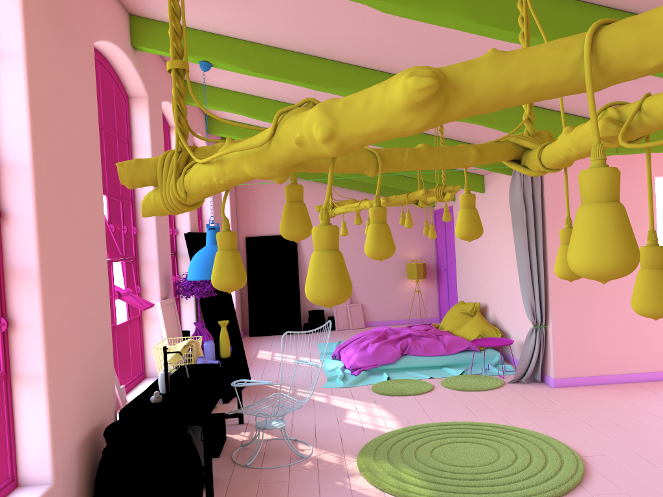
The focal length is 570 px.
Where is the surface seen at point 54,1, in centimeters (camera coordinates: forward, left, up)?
(356, 171, 157)

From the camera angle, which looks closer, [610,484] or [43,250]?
[43,250]

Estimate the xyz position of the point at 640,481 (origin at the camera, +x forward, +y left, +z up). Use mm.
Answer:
(4412, -2376, -1742)

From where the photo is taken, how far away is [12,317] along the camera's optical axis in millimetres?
3169

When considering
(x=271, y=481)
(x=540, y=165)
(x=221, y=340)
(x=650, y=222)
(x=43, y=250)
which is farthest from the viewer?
(x=221, y=340)

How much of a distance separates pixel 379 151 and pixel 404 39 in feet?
9.64

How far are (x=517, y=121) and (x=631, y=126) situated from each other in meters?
4.33

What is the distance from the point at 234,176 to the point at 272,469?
4.20 metres

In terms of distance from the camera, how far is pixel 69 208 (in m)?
3.61

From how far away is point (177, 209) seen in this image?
5.69 feet

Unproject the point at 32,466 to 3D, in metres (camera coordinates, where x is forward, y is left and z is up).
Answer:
(3.19, 1.66, -1.18)

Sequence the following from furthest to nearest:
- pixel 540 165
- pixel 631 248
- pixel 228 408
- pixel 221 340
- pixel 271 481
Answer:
1. pixel 228 408
2. pixel 221 340
3. pixel 271 481
4. pixel 540 165
5. pixel 631 248

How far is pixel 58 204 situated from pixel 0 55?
859 millimetres

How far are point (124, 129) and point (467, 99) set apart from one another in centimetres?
525

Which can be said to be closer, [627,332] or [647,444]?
[647,444]

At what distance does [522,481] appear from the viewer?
4429 mm

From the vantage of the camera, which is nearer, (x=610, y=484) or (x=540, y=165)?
(x=540, y=165)

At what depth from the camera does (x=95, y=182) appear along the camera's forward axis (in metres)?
4.09

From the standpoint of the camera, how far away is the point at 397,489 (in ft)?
14.5

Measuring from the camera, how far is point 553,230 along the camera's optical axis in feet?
23.4

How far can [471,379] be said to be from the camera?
303 inches

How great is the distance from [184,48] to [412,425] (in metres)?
5.09

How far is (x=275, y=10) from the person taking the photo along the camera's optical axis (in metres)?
4.42
